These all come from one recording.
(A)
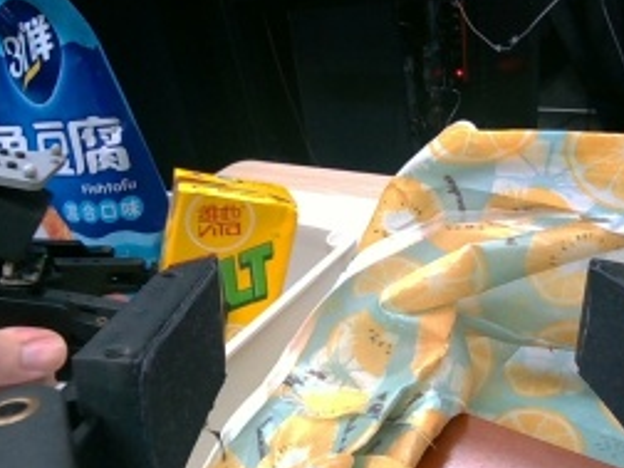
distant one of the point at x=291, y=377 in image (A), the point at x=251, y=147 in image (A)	the point at x=251, y=147 in image (A)
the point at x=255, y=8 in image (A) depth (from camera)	57 inches
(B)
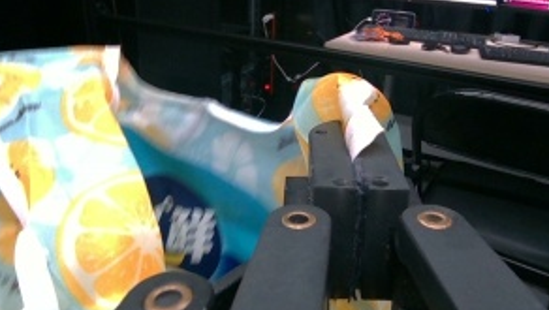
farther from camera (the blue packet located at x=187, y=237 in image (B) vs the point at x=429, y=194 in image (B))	the point at x=429, y=194 in image (B)
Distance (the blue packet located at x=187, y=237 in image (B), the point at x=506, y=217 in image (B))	38 inches
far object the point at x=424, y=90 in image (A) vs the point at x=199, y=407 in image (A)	the point at x=424, y=90 in image (A)
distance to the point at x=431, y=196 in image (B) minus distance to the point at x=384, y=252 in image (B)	38 inches
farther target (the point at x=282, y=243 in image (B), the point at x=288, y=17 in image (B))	the point at x=288, y=17 in image (B)
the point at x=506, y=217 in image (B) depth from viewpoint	38 inches
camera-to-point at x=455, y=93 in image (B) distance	30 inches
